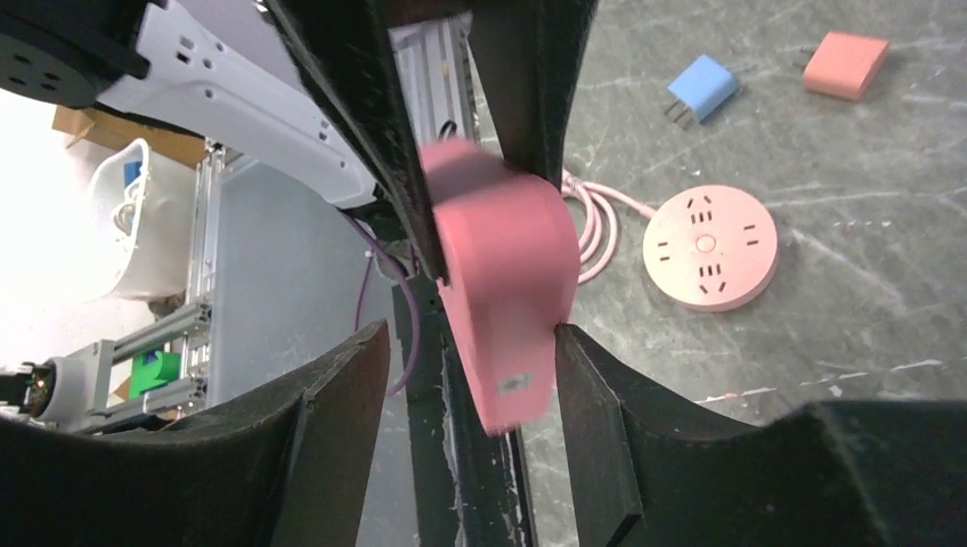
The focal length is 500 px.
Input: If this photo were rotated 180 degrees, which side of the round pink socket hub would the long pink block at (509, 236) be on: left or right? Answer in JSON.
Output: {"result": "right"}
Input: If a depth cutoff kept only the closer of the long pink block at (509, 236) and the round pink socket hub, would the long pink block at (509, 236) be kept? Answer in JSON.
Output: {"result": "yes"}
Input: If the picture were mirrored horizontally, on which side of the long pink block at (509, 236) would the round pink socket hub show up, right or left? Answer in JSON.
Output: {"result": "left"}
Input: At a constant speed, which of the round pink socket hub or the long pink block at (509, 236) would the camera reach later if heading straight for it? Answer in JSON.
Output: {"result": "the round pink socket hub"}
